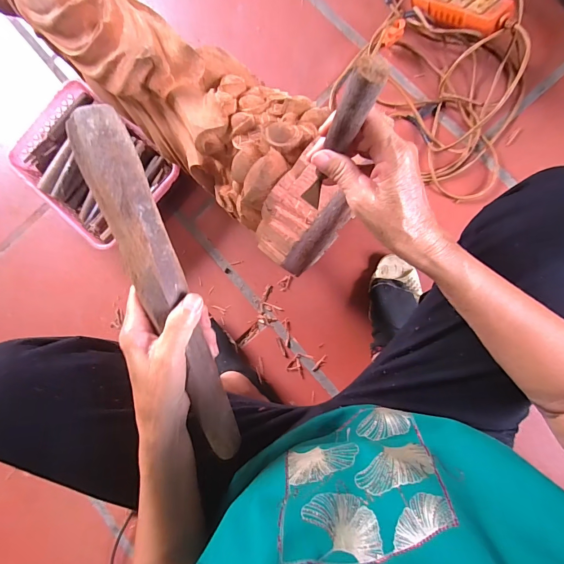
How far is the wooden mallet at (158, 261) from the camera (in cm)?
30.6
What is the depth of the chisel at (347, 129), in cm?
29.8
